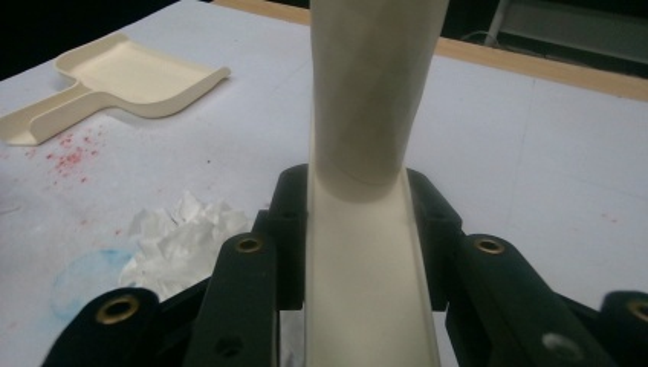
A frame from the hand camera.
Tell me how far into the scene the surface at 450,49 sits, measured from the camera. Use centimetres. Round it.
45 centimetres.
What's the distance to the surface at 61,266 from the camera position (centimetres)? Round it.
21 centimetres.
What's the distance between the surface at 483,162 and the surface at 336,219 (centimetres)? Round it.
23 centimetres.
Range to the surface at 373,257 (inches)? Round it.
3 inches.
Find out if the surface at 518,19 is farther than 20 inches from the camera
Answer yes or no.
Yes.
